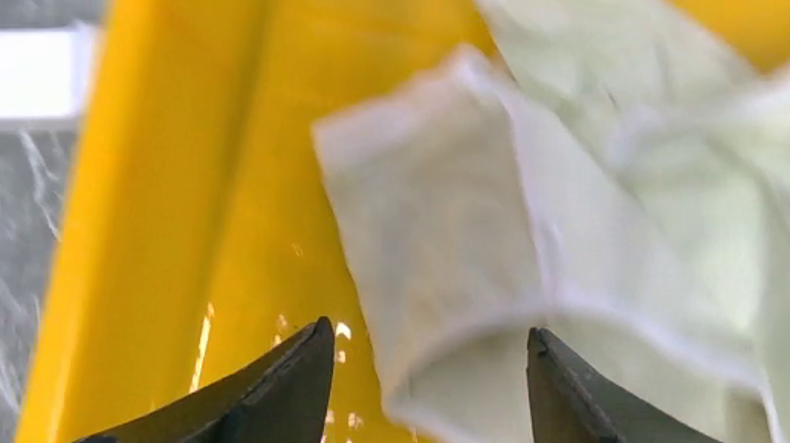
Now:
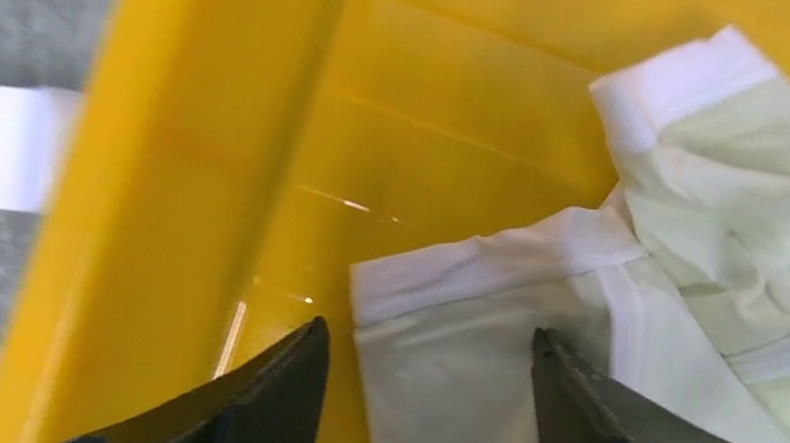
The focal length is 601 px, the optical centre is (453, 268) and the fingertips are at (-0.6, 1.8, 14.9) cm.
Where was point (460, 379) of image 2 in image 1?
[404, 201]
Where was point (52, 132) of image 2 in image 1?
[89, 49]
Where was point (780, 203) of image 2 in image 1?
[610, 37]
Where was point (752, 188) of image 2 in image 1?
[589, 30]
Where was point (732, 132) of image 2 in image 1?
out of view
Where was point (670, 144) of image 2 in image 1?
[524, 5]
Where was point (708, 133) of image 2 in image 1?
out of view
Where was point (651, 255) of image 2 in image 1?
[520, 85]
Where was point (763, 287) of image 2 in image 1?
[606, 96]
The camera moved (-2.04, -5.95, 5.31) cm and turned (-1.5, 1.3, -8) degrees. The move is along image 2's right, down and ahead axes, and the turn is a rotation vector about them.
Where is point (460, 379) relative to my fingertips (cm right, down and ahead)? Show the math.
In image 1: (404, 201)
Lens distortion: small
With the camera's turn undone = (404, 201) rotated by (1.5, -1.3, 8) degrees = (401, 178)
Parallax in y = 178 - 379 = -201 px
Pixels from centre = 178 - 268 = -90 px
Depth = (focal length × move down - pixels from centre × move ahead) / parallax = (601 × (-5.95) - (-90) × 5.31) / (-201) = (-3575.95 - (-477.9)) / (-201) = -3098.05 / (-201) = 15.4 cm
Right of the camera = (x - centre x) × depth / focal length = (460 - 453) × 15.4 / 601 = 0.2 cm
Down from the camera = (y - centre y) × depth / focal length = (379 - 268) × 15.4 / 601 = 2.8 cm
From the fingertips = (right, down, depth) - fingertips = (0.2, 2.8, 15.4) - (-0.6, 1.8, 14.9) = (0.8, 1.0, 0.5) cm
Between the fingers? maybe
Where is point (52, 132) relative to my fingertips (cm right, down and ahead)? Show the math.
In image 1: (89, 49)
Lens distortion: small
With the camera's turn undone = (89, 49) rotated by (1.5, -1.3, 8) degrees = (102, -23)
Parallax in y = -23 - 132 = -155 px
Pixels from centre = -23 - 268 = -291 px
Depth = (focal length × move down - pixels from centre × move ahead) / parallax = (601 × (-5.95) - (-291) × 5.31) / (-155) = (-3575.95 - (-1545.21)) / (-155) = -2030.74 / (-155) = 13.1 cm
Right of the camera ≈ -8.9 cm
Down from the camera ≈ -3.0 cm
From the fingertips = (right, down, depth) - fingertips = (-8.9, -3.0, 13.1) - (-0.6, 1.8, 14.9) = (-8.3, -4.8, -1.8) cm
Between the fingers? no
